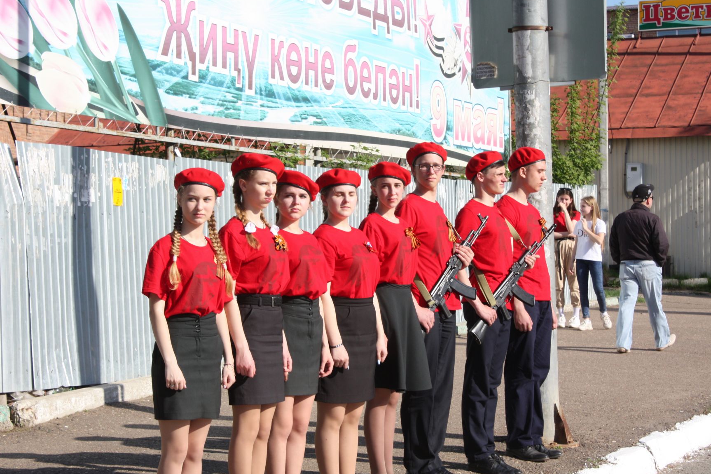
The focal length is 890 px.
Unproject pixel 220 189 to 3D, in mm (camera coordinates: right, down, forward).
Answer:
(-666, -233, 4373)

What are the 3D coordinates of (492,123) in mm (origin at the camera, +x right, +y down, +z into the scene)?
(2786, -2310, 18007)

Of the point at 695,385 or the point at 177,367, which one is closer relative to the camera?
the point at 177,367

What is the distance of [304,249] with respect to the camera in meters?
4.64

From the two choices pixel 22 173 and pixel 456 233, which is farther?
pixel 22 173

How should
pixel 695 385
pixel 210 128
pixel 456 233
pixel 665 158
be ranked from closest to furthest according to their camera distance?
1. pixel 456 233
2. pixel 695 385
3. pixel 210 128
4. pixel 665 158

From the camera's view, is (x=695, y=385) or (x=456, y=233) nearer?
(x=456, y=233)

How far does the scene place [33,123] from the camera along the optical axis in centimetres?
813

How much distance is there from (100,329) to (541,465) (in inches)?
157

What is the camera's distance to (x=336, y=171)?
198 inches

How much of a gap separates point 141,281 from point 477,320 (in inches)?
149

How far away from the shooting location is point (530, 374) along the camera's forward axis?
6014mm

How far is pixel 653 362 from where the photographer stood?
33.0 feet

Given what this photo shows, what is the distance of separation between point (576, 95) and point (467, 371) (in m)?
16.8

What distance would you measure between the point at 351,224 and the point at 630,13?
36.2 m

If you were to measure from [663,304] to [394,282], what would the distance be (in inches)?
549

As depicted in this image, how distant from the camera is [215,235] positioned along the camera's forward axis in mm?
4323

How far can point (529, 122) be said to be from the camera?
6.40 m

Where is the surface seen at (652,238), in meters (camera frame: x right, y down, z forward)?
(3.53, 0.02, 10.57)

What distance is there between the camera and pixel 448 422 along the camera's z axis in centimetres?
728

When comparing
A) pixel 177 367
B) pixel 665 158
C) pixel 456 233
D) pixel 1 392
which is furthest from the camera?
pixel 665 158

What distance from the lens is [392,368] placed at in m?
5.04

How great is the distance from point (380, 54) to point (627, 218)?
210 inches
